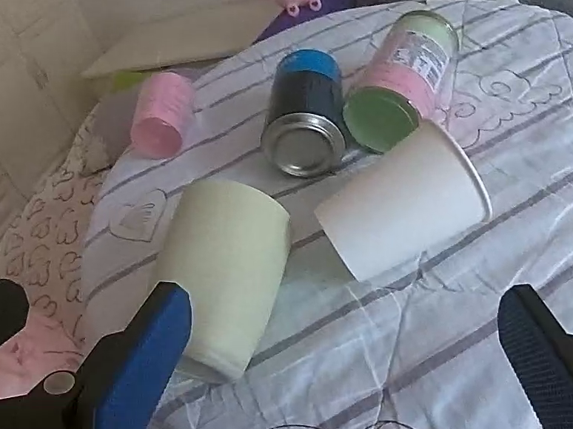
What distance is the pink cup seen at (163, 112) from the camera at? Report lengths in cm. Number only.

42.7

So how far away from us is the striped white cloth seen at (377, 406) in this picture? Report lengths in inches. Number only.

8.5

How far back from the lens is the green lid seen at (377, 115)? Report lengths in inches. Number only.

13.7

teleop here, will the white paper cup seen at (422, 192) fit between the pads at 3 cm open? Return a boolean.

false

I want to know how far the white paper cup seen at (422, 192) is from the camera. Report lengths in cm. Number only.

25.1

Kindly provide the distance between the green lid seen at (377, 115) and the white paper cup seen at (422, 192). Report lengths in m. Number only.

0.113

